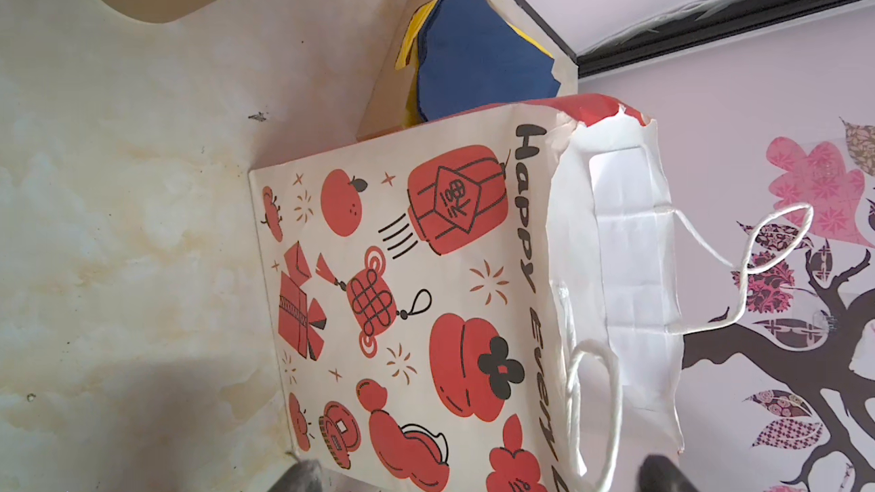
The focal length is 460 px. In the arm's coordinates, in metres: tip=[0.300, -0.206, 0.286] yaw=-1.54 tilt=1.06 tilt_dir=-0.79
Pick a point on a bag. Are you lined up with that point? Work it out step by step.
Bag: at (417, 335)
Going straight down, the gripper lands at: (85, 378)
Gap right in the image ~ 0.110 m
Gap up in the image ~ 0.023 m
Image right, in the arm's axes = (cos(yaw), sin(yaw)) = (cos(-1.54), sin(-1.54)) = (0.031, -1.000)
Image up, in the arm's axes = (-sin(yaw), cos(yaw)) = (1.000, 0.031)
Move = gap right * image right + gap up * image up = 0.110 * (0.031, -1.000) + 0.023 * (1.000, 0.031) = (0.026, -0.109) m
Target = tip + move = (0.300, -0.206) + (0.026, -0.109) = (0.326, -0.315) m
Distance to move = sqrt(0.026**2 + (-0.109)**2) = 0.112 m
Lined up (within 0.02 m)? 0.112 >= 0.02, so no
